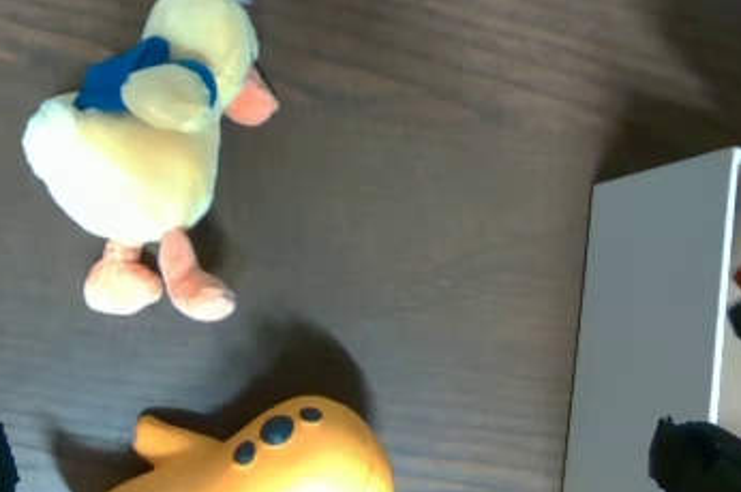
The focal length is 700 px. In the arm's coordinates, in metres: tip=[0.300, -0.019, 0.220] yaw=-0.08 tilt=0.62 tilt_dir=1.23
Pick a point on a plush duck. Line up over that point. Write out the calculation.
Plush duck: pixel (123, 137)
Going straight down, the gripper lands at: (233, 356)
Gap right in the image ≈ -0.048 m
Gap up in the image ≈ 0.085 m
Image right, in the arm's axes = (cos(yaw), sin(yaw)) = (cos(-0.08), sin(-0.08)) = (0.997, -0.080)
Image up, in the arm's axes = (-sin(yaw), cos(yaw)) = (0.080, 0.997)
Move = gap right * image right + gap up * image up = -0.048 * (0.997, -0.080) + 0.085 * (0.080, 0.997) = (-0.041, 0.089) m
New position = tip + move = (0.300, -0.019) + (-0.041, 0.089) = (0.259, 0.070) m
Distance to move = sqrt((-0.041)^2 + 0.089^2) = 0.098 m
Lined up to begin with (within 0.02 m)? 0.098 >= 0.02, so no
